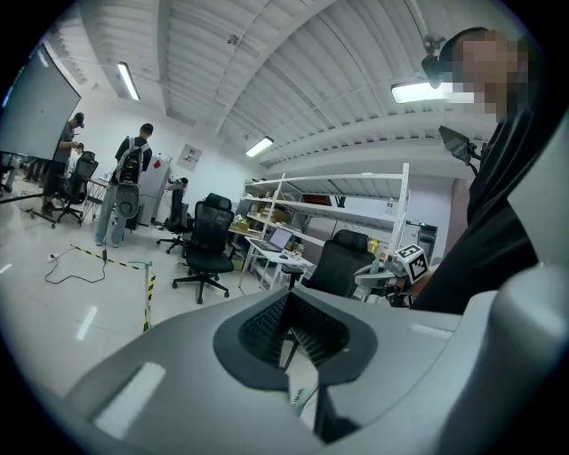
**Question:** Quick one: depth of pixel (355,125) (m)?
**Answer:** 1.69

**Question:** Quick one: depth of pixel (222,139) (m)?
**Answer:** 3.23

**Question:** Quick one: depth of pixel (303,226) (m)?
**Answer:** 4.10

